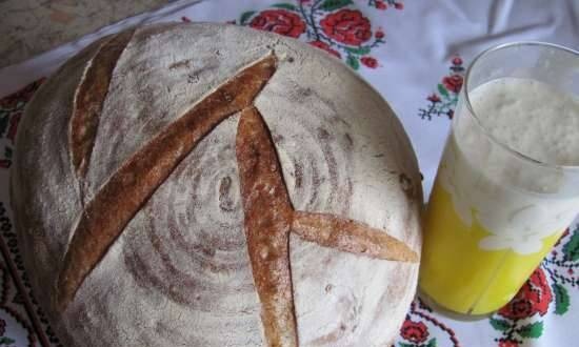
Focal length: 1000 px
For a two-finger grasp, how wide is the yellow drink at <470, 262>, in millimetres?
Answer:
Looks like 63 millimetres.
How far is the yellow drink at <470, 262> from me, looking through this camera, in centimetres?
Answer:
Somewhere near 56.2 centimetres.
